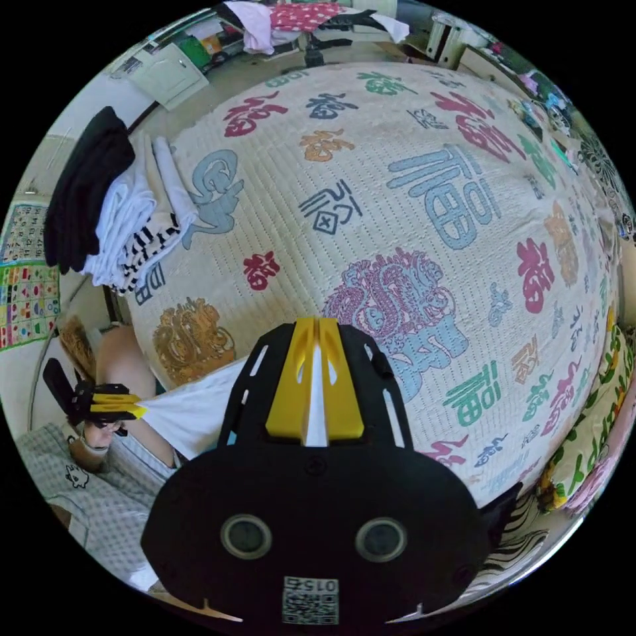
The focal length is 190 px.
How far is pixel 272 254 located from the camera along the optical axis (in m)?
0.204

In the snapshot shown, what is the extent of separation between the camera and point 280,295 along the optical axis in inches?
8.27

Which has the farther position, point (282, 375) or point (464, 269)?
point (464, 269)

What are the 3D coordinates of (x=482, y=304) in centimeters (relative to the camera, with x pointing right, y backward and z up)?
(21.0, -17.8, 2.2)

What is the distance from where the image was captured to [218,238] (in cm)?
21.0

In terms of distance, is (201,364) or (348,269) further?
(201,364)

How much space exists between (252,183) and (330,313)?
19.4cm

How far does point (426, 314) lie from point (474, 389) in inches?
5.46

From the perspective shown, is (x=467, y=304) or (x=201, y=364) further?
(x=201, y=364)

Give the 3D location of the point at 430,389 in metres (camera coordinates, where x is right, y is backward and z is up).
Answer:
(0.144, -0.200, -0.085)

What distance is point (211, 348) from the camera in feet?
0.770

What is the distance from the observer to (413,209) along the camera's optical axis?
174 mm

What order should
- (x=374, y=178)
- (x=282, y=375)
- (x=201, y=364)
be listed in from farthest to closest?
1. (x=201, y=364)
2. (x=374, y=178)
3. (x=282, y=375)

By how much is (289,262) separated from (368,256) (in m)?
0.087

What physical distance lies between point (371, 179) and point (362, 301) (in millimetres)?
146

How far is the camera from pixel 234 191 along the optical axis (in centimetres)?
19.6

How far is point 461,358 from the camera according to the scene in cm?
19.1

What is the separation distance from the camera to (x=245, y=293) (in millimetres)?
216

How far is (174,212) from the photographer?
185mm

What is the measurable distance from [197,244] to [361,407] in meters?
0.274

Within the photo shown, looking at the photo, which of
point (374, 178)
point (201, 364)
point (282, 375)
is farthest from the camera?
point (201, 364)

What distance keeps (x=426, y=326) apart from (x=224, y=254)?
262 mm

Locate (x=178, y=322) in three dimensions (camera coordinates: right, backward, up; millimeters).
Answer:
(-207, -236, -1)
